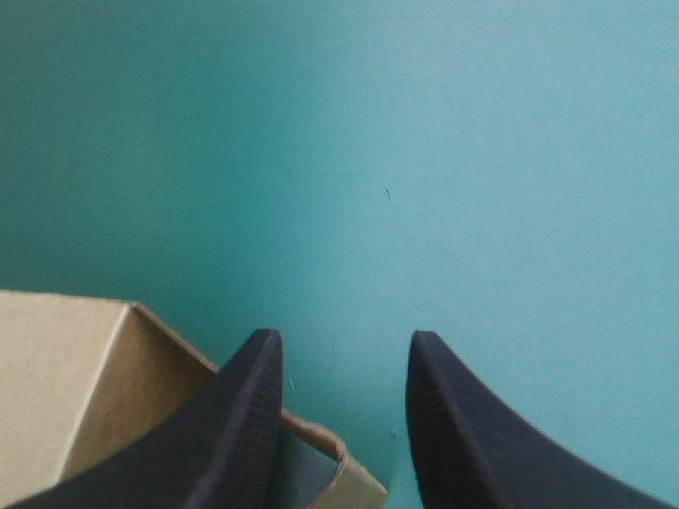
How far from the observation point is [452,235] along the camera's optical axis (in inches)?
15.14

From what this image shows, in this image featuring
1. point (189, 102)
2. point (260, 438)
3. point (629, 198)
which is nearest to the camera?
point (260, 438)

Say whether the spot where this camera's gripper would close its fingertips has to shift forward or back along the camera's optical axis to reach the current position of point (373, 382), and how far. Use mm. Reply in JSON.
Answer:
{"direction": "forward", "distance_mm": 237}

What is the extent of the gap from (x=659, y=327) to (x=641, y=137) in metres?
0.138

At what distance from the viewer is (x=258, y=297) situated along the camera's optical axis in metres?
0.394

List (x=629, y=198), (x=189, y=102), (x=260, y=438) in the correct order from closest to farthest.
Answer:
(x=260, y=438) < (x=629, y=198) < (x=189, y=102)

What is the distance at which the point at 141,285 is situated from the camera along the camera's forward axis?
41.1 cm

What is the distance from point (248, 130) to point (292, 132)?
0.125 feet

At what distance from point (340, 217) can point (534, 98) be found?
17.8cm

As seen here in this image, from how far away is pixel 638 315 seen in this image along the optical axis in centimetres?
34.6

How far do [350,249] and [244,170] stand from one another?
0.115 meters

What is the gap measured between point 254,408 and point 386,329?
0.286 metres

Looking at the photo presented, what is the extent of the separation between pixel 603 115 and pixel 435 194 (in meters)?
0.138

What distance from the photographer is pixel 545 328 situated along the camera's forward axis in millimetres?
353

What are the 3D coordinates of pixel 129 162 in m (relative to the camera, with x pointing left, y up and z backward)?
(0.179, 0.058, -0.453)

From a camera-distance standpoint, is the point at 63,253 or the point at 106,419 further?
the point at 63,253

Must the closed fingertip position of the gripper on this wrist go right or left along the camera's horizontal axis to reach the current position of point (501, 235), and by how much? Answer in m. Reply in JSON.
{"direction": "right", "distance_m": 0.116}

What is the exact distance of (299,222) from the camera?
410mm

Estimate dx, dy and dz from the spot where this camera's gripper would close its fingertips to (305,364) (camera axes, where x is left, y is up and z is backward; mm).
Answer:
(25, -63, -249)

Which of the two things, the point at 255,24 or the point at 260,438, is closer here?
the point at 260,438

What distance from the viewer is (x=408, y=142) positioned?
1.365 feet

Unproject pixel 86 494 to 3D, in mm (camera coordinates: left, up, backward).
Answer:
(29, -30, -60)

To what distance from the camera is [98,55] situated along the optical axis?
0.500 metres

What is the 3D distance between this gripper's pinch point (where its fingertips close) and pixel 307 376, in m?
0.257

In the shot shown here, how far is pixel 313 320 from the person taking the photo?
38.1 cm

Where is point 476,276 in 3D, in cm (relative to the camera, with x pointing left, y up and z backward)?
(-9.8, -3.3, -37.2)
